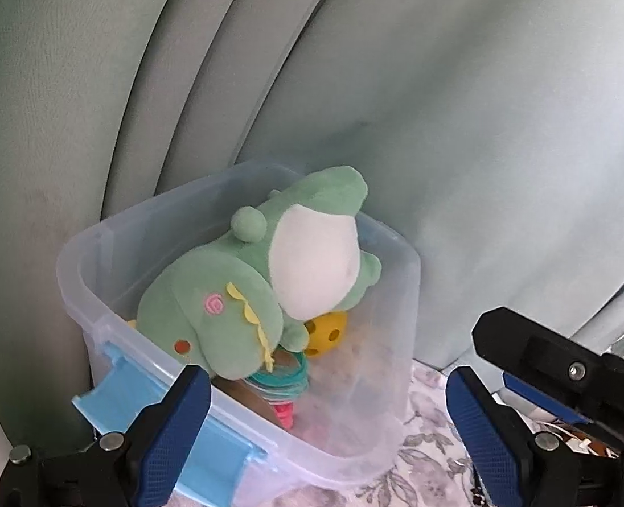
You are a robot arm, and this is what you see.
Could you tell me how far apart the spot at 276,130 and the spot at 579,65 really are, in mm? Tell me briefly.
approx 326 mm
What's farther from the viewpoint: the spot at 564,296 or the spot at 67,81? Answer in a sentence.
That's the spot at 564,296.
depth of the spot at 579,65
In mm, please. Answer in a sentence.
It's 226 mm away.
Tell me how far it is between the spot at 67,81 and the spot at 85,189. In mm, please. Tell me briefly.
97 mm
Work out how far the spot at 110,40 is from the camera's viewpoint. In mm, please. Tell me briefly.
About 161 mm.
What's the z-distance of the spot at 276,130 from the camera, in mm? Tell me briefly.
Close to 349 mm.
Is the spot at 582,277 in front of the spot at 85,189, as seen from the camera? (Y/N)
N
